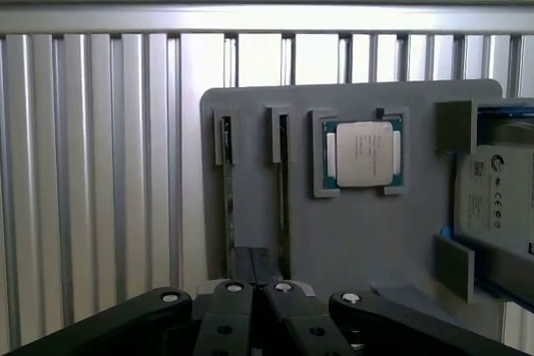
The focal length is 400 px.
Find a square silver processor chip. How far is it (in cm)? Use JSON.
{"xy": [364, 141], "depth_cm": 25.8}
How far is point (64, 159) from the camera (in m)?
0.280
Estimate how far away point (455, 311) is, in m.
0.284
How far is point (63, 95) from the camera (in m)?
0.276
